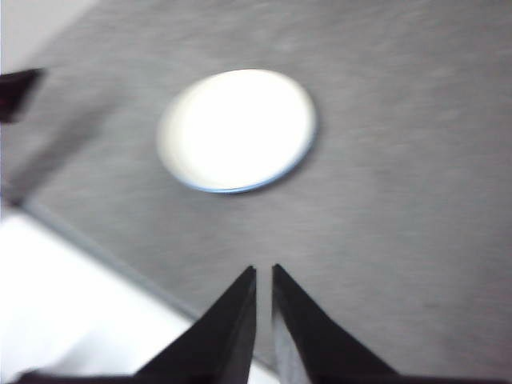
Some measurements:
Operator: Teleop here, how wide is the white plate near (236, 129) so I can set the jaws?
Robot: The white plate near (236, 129): about 24.6 centimeters.
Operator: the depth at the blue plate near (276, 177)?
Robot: Roughly 46.2 centimeters from the viewpoint.
